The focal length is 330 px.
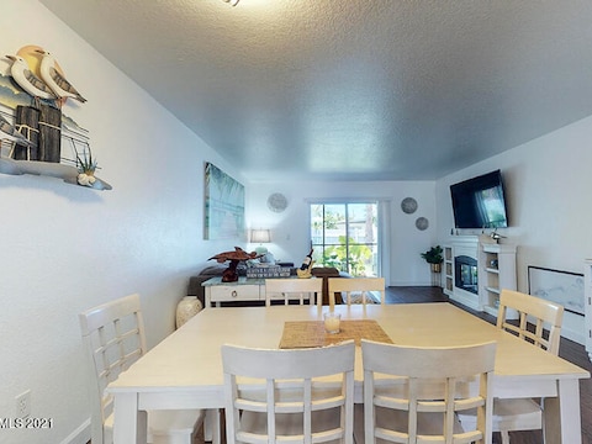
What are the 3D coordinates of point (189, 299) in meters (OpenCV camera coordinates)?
(-1.06, 0.77, 3.39)

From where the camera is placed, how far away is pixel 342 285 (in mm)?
2233

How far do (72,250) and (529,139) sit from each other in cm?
490

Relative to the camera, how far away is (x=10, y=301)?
154 centimetres

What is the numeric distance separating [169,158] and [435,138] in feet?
9.95

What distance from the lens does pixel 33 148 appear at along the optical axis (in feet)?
5.36

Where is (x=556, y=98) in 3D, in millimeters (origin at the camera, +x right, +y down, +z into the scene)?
(2252, -1068, 2715)

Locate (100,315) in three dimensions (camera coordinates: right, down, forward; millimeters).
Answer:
(-800, 384, 1411)

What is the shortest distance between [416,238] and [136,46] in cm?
660

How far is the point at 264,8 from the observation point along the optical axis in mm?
1650

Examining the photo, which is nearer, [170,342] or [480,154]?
[170,342]

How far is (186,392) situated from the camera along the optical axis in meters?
1.09

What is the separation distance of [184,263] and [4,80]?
233 cm

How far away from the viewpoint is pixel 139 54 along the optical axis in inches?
84.5

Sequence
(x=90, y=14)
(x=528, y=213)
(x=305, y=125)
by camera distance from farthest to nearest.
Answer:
1. (x=528, y=213)
2. (x=305, y=125)
3. (x=90, y=14)

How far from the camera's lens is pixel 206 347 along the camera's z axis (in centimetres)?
140

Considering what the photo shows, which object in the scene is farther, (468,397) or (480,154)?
(480,154)

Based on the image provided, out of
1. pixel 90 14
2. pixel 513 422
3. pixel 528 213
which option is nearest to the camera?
pixel 513 422

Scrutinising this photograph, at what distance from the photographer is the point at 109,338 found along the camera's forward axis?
2.15 metres

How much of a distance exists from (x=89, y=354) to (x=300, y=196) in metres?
6.19

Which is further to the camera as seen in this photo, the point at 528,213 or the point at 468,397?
the point at 528,213

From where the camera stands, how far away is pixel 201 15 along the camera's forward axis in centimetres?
171

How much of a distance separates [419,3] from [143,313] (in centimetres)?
280
